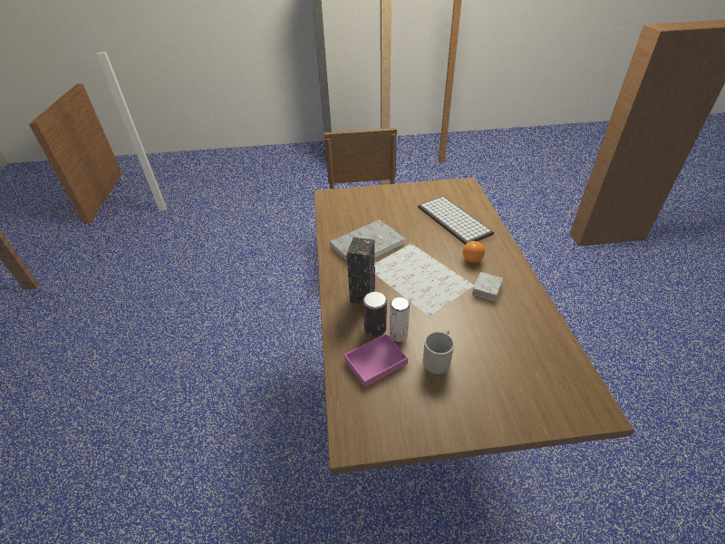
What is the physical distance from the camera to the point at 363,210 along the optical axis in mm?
1747

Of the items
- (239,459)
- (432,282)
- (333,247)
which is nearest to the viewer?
(432,282)

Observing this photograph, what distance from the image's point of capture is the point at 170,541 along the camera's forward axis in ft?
5.47

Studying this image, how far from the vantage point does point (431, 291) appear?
138.2 cm

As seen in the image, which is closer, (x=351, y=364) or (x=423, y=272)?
(x=351, y=364)

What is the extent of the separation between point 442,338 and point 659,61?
81.68 inches

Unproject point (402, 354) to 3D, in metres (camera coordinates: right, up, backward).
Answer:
(0.110, -0.223, -1.170)

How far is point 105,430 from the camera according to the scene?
2031 millimetres

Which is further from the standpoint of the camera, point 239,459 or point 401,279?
point 239,459

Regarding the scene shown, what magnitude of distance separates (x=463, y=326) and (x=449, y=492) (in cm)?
90.8

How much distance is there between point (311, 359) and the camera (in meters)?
2.31

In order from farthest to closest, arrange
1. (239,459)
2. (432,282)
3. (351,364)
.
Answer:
(239,459), (432,282), (351,364)

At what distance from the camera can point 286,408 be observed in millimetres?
2090

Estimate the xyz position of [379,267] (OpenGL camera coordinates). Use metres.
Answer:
(0.058, 0.014, -1.477)

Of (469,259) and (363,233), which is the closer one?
(469,259)

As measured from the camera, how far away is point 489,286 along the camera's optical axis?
1.35 metres

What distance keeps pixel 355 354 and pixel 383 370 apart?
104 millimetres

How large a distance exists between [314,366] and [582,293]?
1.68 m

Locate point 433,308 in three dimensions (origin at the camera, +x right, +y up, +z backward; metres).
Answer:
(0.219, -0.113, -1.325)

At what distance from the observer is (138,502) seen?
5.842 feet

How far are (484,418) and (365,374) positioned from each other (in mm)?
316

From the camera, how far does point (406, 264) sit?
1487 millimetres

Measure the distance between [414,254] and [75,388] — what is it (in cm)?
191.5
